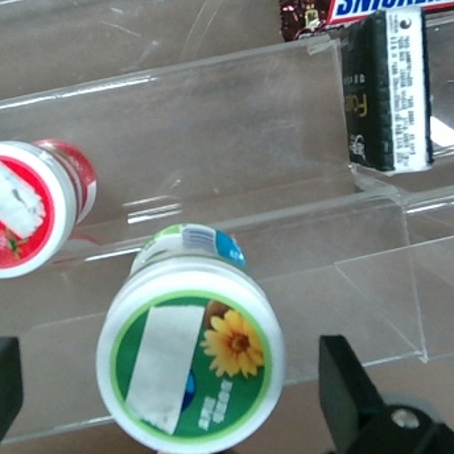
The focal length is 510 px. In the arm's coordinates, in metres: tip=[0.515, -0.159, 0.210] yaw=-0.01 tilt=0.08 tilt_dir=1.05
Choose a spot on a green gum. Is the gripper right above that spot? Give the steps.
Green gum: pixel (192, 354)
Going straight down, the gripper lands at: (172, 341)
Gap right in the image ~ 0.006 m
Gap up in the image ~ 0.002 m
Image right, in the arm's axes = (cos(yaw), sin(yaw)) = (cos(-0.01), sin(-0.01)) = (1.000, -0.010)
Image up, in the arm's axes = (-sin(yaw), cos(yaw)) = (0.010, 1.000)
Move = gap right * image right + gap up * image up = 0.006 * (1.000, -0.010) + 0.002 * (0.010, 1.000) = (0.006, 0.002) m
Goal = tip + move = (0.515, -0.159) + (0.006, 0.002) = (0.521, -0.157) m
Length of the move = sqrt(0.006**2 + 0.002**2) = 0.006 m
Lined up (within 0.02 m)? 0.006 < 0.02, so yes
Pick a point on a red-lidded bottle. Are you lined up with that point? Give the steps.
Red-lidded bottle: pixel (7, 203)
Going straight down, the gripper lands at: (172, 341)
Gap right in the image ~ -0.065 m
Gap up in the image ~ 0.037 m
Image right, in the arm's axes = (cos(yaw), sin(yaw)) = (cos(-0.01), sin(-0.01)) = (1.000, -0.010)
Image up, in the arm's axes = (-sin(yaw), cos(yaw)) = (0.010, 1.000)
Move = gap right * image right + gap up * image up = -0.065 * (1.000, -0.010) + 0.037 * (0.010, 1.000) = (-0.065, 0.038) m
Goal = tip + move = (0.515, -0.159) + (-0.065, 0.038) = (0.450, -0.121) m
Length of the move = sqrt((-0.065)**2 + 0.038**2) = 0.075 m
Lined up (within 0.02 m)? 0.075 >= 0.02, so no
